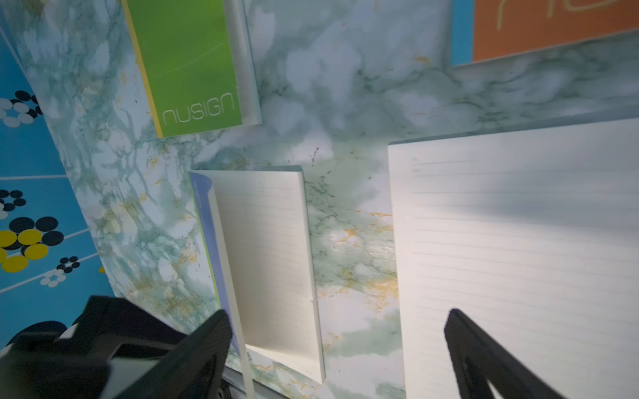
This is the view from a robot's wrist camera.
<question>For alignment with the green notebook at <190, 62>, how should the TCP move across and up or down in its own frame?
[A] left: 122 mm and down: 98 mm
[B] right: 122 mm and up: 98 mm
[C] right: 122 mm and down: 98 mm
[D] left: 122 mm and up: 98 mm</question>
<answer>D</answer>
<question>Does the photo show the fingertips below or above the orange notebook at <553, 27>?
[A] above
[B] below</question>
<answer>B</answer>
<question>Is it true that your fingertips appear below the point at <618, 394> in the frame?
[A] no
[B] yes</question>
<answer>A</answer>
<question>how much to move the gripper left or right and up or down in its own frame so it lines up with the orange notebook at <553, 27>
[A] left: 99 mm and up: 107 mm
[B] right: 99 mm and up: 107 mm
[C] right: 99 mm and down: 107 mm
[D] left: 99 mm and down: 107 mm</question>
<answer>B</answer>
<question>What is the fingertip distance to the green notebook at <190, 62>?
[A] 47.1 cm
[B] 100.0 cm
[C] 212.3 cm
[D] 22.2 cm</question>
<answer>D</answer>
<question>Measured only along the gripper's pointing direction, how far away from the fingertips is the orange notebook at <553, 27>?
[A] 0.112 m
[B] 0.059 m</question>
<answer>B</answer>
